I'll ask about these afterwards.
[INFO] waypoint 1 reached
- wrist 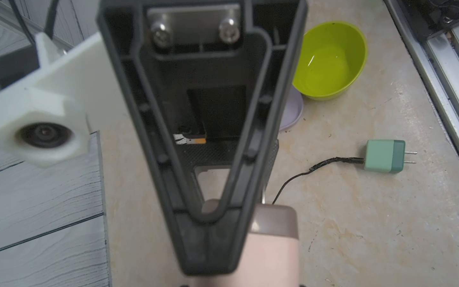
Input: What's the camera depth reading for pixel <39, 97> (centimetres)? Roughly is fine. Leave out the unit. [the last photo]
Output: 10
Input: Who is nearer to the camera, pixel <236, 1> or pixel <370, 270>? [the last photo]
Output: pixel <236, 1>
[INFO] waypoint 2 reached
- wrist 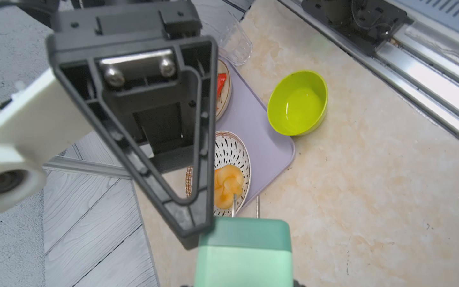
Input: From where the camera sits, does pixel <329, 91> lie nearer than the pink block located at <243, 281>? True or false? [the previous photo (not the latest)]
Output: false
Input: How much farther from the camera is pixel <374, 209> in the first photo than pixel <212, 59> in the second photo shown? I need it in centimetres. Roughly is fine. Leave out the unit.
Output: 20
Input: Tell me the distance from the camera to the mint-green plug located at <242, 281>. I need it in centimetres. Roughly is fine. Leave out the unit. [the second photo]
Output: 8
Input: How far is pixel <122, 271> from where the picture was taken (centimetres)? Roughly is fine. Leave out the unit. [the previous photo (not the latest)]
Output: 47
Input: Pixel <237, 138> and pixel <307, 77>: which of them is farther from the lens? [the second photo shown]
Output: pixel <237, 138>
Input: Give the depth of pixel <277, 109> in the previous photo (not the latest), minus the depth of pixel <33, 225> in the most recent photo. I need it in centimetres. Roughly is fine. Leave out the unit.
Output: -48
